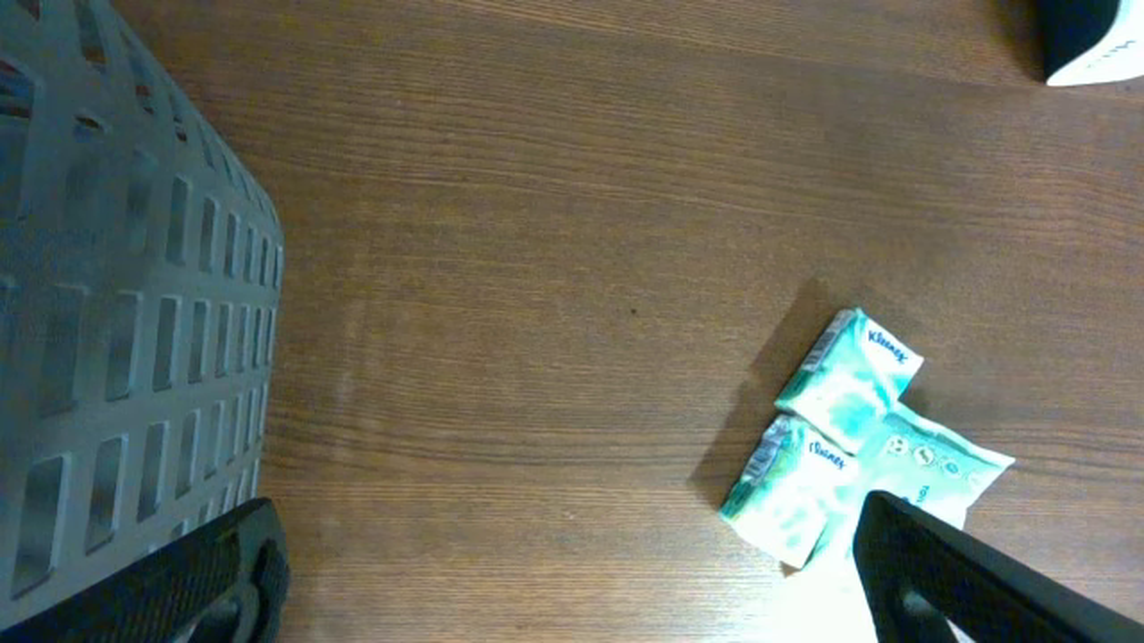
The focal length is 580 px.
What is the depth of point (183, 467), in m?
0.190
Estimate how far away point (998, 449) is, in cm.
39.2
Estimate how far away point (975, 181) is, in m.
0.395
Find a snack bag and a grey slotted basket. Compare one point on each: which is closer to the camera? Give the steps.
Snack bag: pixel (860, 367), depth ≈ 34.4 cm
Grey slotted basket: pixel (140, 233), depth ≈ 14.8 cm
Depths: 14.8 < 34.4
Answer: grey slotted basket
